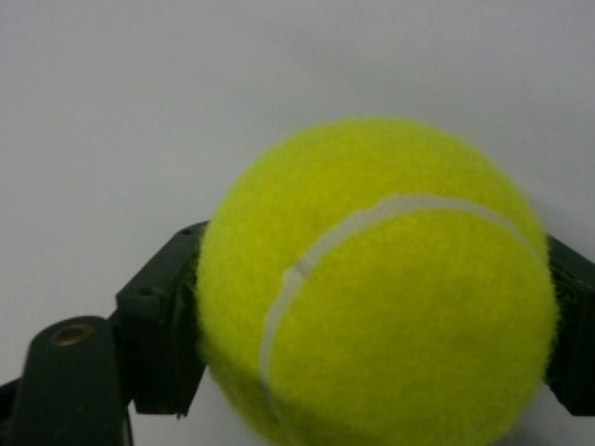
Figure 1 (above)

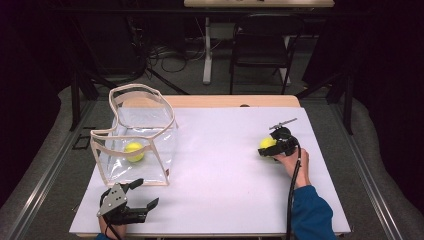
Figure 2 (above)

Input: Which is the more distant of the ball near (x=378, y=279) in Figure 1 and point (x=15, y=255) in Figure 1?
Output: point (x=15, y=255) in Figure 1
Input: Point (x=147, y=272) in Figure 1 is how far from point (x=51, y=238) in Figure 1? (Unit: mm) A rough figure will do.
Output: 80
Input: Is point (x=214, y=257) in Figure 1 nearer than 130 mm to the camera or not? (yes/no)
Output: Yes.
